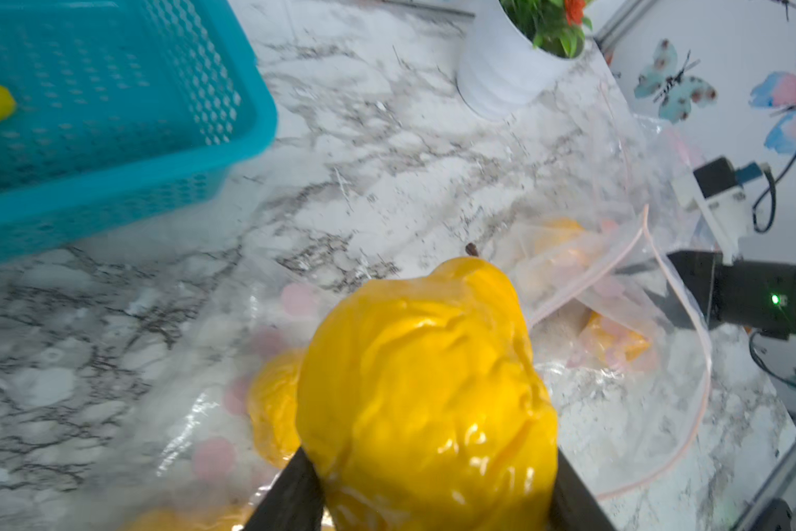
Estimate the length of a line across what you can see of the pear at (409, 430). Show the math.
True size ~ 5.4 cm
Edge pixels: (308, 457), (548, 395)
Size in pixels = sqrt((548 - 308)**2 + (457 - 395)**2) = 248 px
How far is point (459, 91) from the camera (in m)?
0.46
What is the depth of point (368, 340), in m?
0.07
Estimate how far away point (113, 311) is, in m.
0.24
